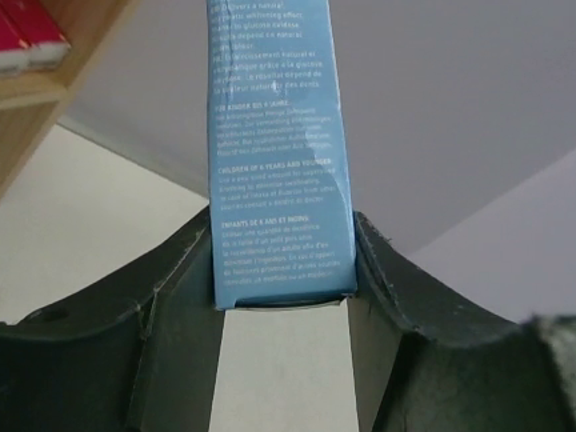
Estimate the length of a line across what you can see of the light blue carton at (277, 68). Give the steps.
Physical span ≈ 3.0 cm
Edge pixels: (210, 72), (335, 65)
Span in pixels = sqrt((335 - 210)^2 + (72 - 65)^2) = 125 px
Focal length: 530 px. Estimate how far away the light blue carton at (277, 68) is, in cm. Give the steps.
Depth = focal length * physical span / span in pixels = 530 * 3.0 / 125 = 12.7 cm
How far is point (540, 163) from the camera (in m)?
0.884
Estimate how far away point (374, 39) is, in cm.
68.8
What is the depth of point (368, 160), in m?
0.848
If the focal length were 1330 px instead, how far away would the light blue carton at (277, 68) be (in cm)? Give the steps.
Depth = focal length * physical span / span in pixels = 1330 * 3.0 / 125 = 31.9 cm
